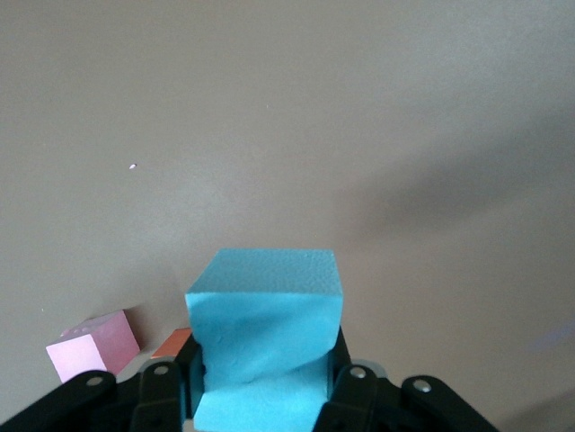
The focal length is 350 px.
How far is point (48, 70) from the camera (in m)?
0.384
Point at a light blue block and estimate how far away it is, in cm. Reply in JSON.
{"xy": [264, 306], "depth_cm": 12.7}
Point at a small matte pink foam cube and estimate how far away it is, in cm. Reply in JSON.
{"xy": [102, 344], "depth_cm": 38.5}
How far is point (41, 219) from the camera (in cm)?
42.2
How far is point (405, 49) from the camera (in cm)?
33.1
